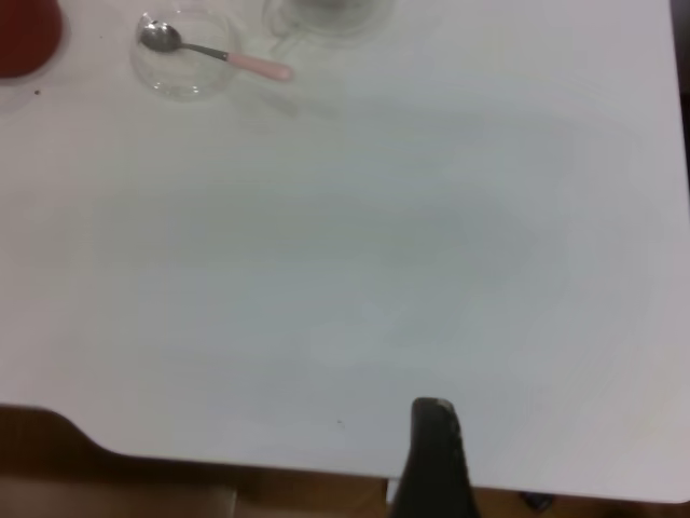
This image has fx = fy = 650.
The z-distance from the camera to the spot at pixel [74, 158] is 19.9 inches.
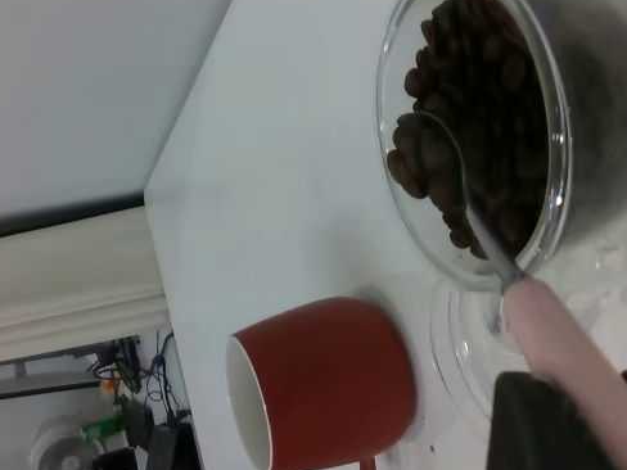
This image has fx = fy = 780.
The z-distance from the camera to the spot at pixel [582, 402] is 4.6 inches.
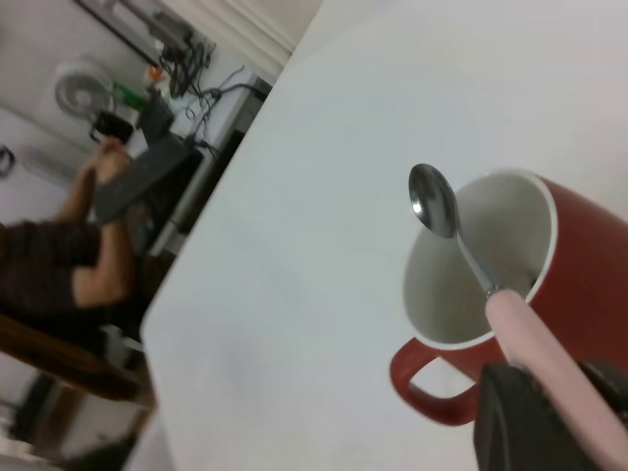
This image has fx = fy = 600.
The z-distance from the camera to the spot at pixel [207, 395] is 23.2 inches.
